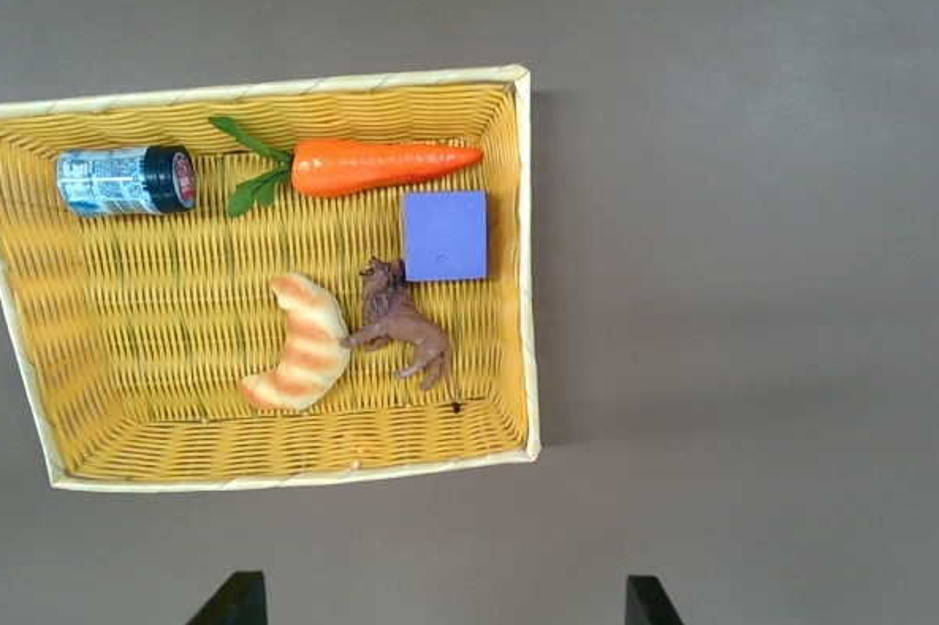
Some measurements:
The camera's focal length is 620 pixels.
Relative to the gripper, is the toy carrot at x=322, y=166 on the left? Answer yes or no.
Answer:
Yes.
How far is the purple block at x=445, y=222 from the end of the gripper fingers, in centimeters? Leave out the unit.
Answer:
32.1
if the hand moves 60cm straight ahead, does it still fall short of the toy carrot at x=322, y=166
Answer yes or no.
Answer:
No.
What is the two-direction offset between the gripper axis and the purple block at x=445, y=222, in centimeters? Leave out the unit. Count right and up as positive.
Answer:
(-2.1, 13.0)
